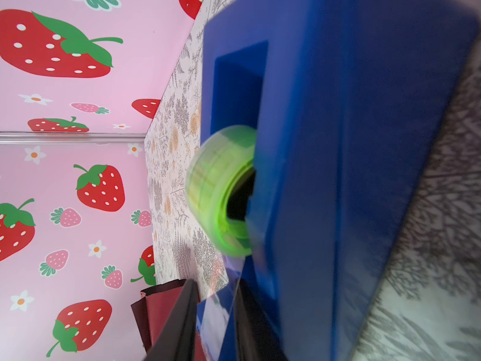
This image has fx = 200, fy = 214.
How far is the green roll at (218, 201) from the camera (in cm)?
6.4
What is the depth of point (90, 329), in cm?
76.5
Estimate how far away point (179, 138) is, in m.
0.369
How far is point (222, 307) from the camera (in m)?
0.093
